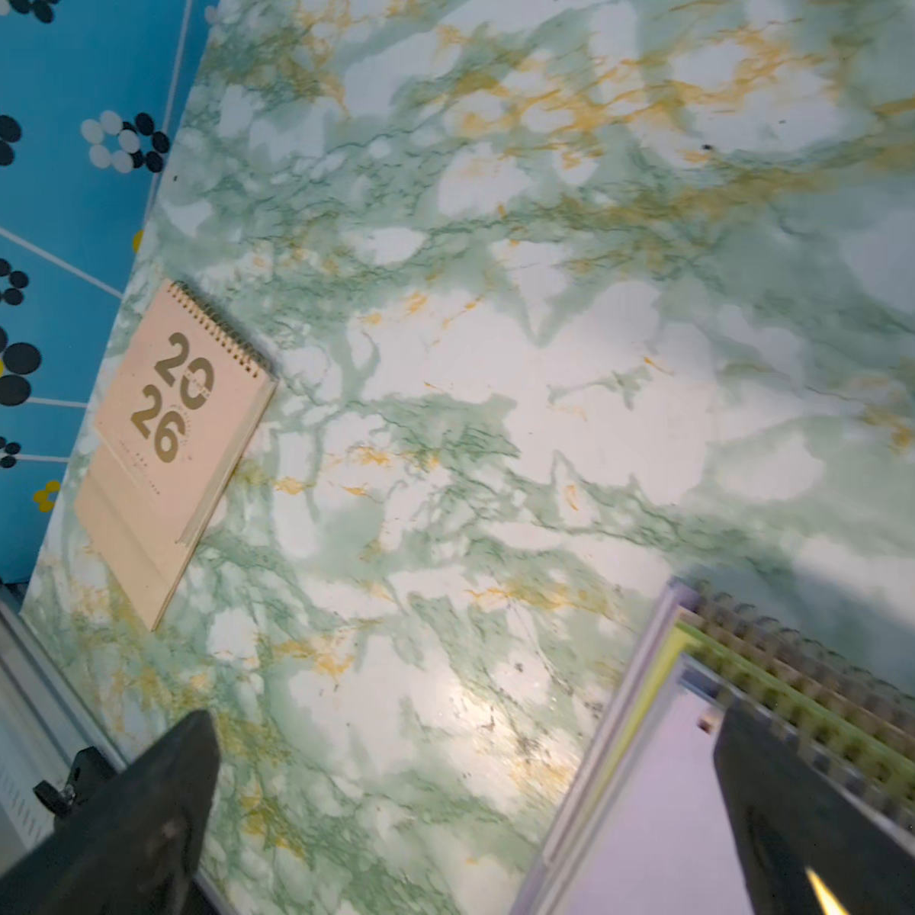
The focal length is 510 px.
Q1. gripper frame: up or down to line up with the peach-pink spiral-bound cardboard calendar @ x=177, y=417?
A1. down

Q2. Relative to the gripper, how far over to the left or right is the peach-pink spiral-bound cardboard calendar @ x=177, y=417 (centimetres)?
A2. left: 21.0 cm

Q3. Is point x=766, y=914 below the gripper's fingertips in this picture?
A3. yes

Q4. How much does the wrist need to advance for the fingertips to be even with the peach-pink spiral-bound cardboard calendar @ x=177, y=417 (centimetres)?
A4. 29.0 cm

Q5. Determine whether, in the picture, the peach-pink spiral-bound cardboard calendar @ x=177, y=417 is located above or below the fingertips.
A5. above

